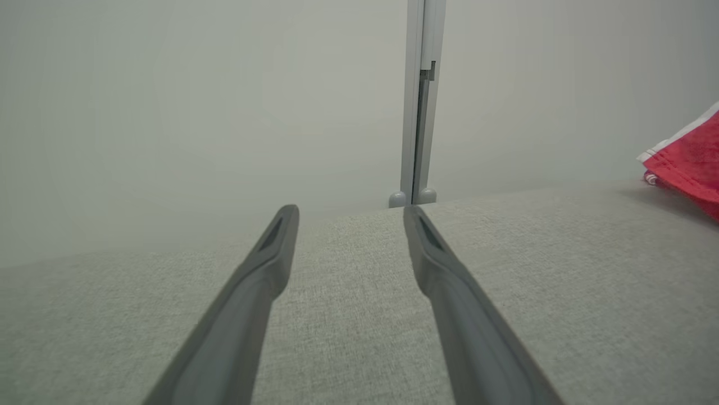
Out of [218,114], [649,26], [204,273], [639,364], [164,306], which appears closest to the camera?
[639,364]

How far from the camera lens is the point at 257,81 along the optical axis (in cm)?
45.3

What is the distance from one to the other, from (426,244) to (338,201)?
498mm

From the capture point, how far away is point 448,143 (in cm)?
57.6

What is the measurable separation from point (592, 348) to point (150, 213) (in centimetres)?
63.8

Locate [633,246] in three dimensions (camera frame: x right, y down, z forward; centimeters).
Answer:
(21.7, 4.0, 21.0)

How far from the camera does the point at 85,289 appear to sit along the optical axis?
200 mm

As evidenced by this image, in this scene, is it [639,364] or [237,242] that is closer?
[639,364]

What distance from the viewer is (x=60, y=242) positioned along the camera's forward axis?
1.624 ft

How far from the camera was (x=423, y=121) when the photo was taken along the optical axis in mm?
550

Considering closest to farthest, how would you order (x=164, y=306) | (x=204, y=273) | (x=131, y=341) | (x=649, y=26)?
(x=131, y=341), (x=164, y=306), (x=204, y=273), (x=649, y=26)

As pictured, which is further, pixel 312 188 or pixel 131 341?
pixel 312 188

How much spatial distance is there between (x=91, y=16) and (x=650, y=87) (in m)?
1.106

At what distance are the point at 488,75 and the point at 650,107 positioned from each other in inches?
18.71

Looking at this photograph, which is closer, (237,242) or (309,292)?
(309,292)

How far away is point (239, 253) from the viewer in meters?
0.234

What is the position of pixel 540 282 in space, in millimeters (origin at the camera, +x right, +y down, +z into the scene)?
(119, 57, 179)

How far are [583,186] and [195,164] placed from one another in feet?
1.966

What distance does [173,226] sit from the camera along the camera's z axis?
52.7cm

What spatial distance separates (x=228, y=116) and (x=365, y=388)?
469mm

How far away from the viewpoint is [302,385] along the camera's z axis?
0.416 ft

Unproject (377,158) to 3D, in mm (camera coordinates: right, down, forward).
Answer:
(34, -75, 556)

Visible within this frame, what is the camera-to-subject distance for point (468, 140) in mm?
581
